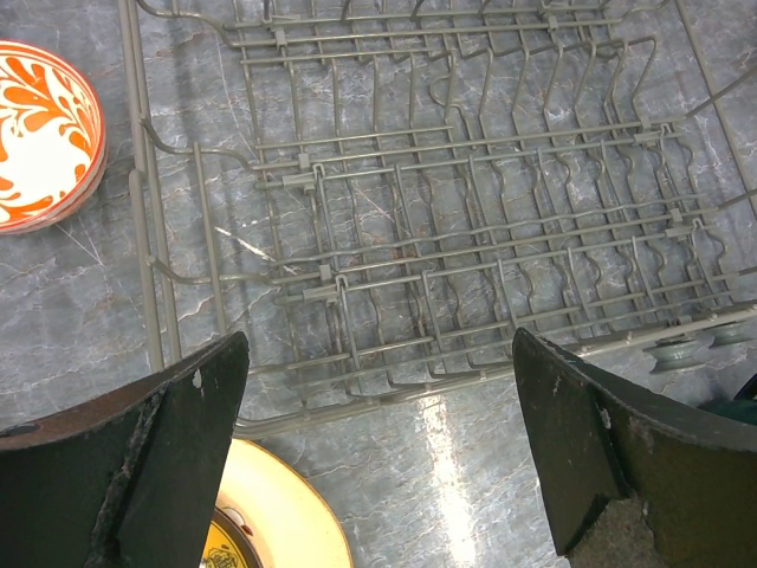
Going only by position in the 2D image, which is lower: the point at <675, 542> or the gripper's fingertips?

the point at <675, 542>

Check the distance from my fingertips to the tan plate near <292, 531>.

181 millimetres

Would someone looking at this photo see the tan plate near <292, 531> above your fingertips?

no

